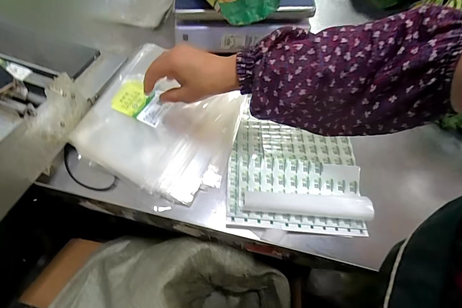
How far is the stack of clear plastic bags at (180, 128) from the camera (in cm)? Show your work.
Edge pixels: (103, 93), (227, 164)
True span ≈ 25.8 cm
Span in the image = √((227 − 103)² + (164 − 93)²) = 143 px
Focal length ≈ 280 px
Depth = focal length × true span ÷ span in the image = 280 × 25.8 ÷ 143 = 50.5 cm
